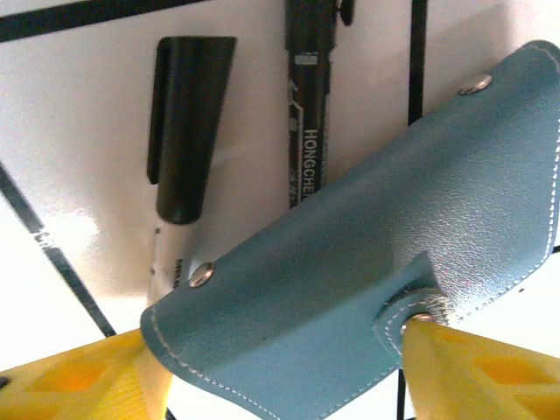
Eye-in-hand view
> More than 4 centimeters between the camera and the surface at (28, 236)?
Yes.
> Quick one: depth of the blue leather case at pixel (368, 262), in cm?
About 8 centimeters.
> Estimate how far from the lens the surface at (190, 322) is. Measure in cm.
About 8 centimeters.
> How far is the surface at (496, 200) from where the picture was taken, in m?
About 0.08 meters.
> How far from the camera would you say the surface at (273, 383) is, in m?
About 0.09 meters.
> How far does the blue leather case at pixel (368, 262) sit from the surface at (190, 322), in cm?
About 4 centimeters.
